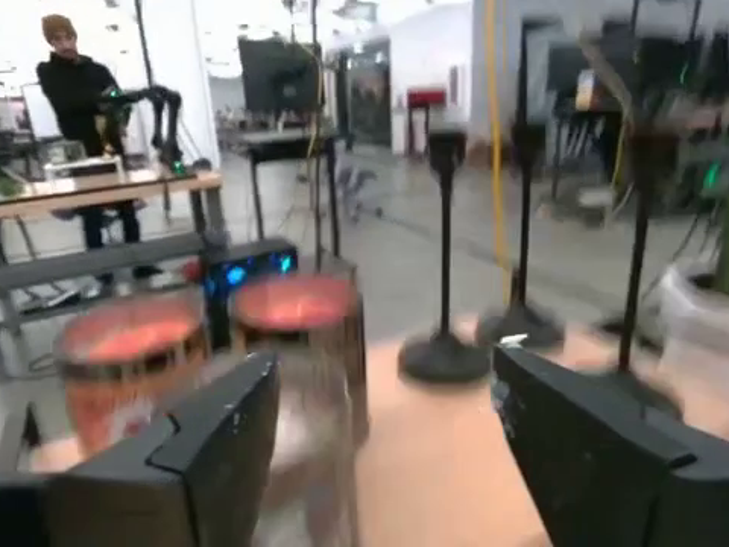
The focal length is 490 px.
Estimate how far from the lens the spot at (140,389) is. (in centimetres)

22.3 centimetres

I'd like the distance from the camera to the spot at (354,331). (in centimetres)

26.7 centimetres

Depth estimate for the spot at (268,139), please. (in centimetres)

250.1 centimetres

